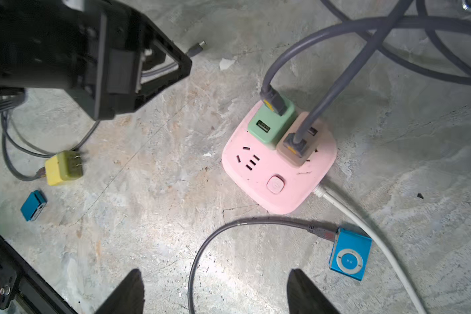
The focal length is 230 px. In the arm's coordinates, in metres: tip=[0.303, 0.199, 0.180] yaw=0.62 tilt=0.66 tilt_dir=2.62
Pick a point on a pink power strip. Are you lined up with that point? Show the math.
Pink power strip: pixel (276, 171)
Going straight down, the gripper lands at: (258, 223)
Error right in the image ≈ 0.023 m
Error up in the image ≈ 0.053 m
Image right, in the arm's axes = (cos(yaw), sin(yaw)) = (cos(0.62), sin(0.62)) = (0.814, 0.581)
Image up, in the arm's axes = (-sin(yaw), cos(yaw)) = (-0.581, 0.814)
Move = error right * image right + error up * image up = 0.023 * (0.814, 0.581) + 0.053 * (-0.581, 0.814) = (-0.012, 0.057) m
Target = tip + move = (0.303, 0.199) + (-0.012, 0.057) = (0.291, 0.256) m
Length of the move = sqrt((-0.012)^2 + 0.057^2) = 0.058 m
Lined up (within 0.02 m)? 0.058 >= 0.02, so no
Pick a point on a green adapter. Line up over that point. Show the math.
Green adapter: pixel (269, 122)
Going straight down, the gripper lands at: (258, 223)
Error right in the image ≈ 0.020 m
Error up in the image ≈ 0.088 m
Image right, in the arm's axes = (cos(yaw), sin(yaw)) = (cos(0.62), sin(0.62)) = (0.814, 0.581)
Image up, in the arm's axes = (-sin(yaw), cos(yaw)) = (-0.581, 0.814)
Move = error right * image right + error up * image up = 0.020 * (0.814, 0.581) + 0.088 * (-0.581, 0.814) = (-0.035, 0.083) m
Target = tip + move = (0.303, 0.199) + (-0.035, 0.083) = (0.268, 0.282) m
Length of the move = sqrt((-0.035)^2 + 0.083^2) = 0.090 m
Lined up already (within 0.02 m)? 0.090 >= 0.02, so no
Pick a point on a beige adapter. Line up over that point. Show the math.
Beige adapter: pixel (288, 151)
Going straight down, the gripper lands at: (258, 223)
Error right in the image ≈ 0.034 m
Error up in the image ≈ 0.064 m
Image right, in the arm's axes = (cos(yaw), sin(yaw)) = (cos(0.62), sin(0.62)) = (0.814, 0.581)
Image up, in the arm's axes = (-sin(yaw), cos(yaw)) = (-0.581, 0.814)
Move = error right * image right + error up * image up = 0.034 * (0.814, 0.581) + 0.064 * (-0.581, 0.814) = (-0.010, 0.072) m
Target = tip + move = (0.303, 0.199) + (-0.010, 0.072) = (0.293, 0.271) m
Length of the move = sqrt((-0.010)^2 + 0.072^2) = 0.073 m
Lined up already (within 0.02 m)? 0.073 >= 0.02, so no
